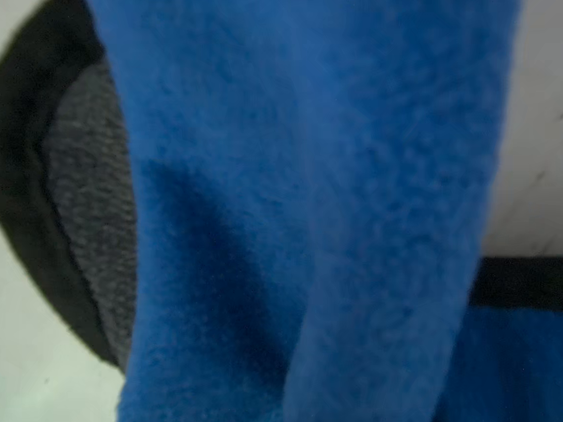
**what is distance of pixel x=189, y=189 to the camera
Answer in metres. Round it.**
0.08

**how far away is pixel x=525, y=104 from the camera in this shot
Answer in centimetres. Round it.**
7

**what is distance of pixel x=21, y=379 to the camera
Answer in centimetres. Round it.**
14

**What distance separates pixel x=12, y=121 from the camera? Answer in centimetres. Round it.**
9

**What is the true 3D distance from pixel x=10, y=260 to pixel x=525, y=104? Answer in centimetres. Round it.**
14

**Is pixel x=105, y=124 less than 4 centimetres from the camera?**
no

